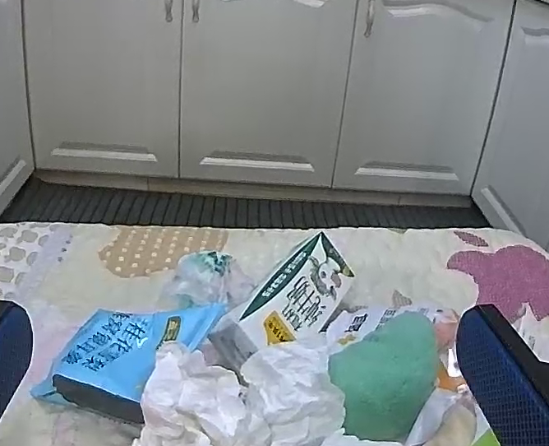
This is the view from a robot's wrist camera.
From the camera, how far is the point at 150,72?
Depth: 1311 millimetres.
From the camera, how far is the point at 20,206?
Depth: 1341 millimetres.
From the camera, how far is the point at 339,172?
Depth: 1515 millimetres.
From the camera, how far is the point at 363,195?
Depth: 1559 millimetres.
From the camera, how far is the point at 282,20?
Depth: 1253 millimetres.
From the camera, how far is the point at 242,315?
Depth: 302 millimetres.
